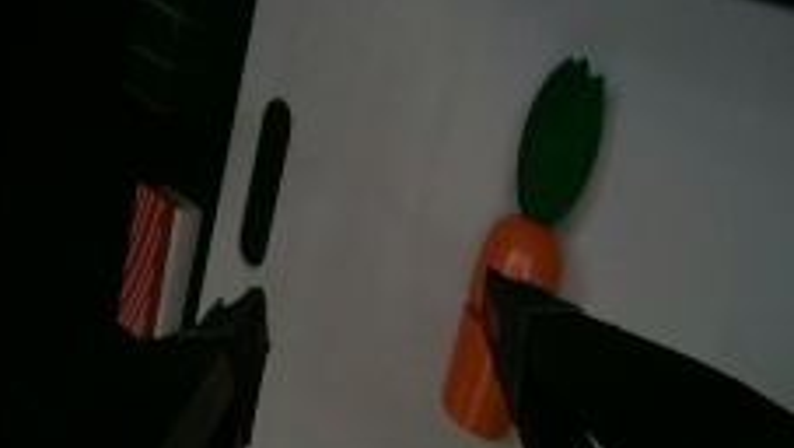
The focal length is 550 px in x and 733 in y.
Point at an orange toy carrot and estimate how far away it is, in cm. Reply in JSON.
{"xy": [561, 131], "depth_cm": 24.2}
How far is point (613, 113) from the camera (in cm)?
24.1
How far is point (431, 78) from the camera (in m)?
0.279
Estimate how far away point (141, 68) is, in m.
0.359
